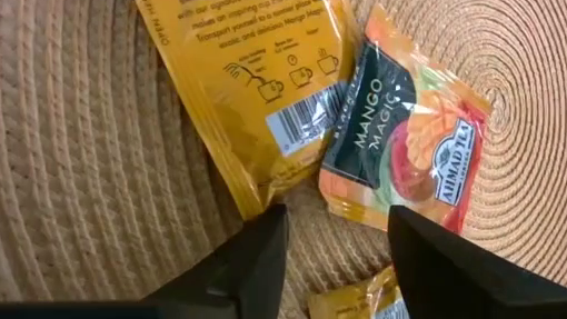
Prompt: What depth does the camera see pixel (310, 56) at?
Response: About 10.0 centimetres

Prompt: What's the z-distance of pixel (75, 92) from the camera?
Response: About 8.2 centimetres

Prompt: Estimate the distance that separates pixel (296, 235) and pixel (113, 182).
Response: About 4.9 centimetres

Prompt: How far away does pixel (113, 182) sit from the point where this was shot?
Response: About 8.5 centimetres

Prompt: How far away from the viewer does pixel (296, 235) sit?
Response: About 10.4 centimetres

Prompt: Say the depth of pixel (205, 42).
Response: About 8.9 centimetres

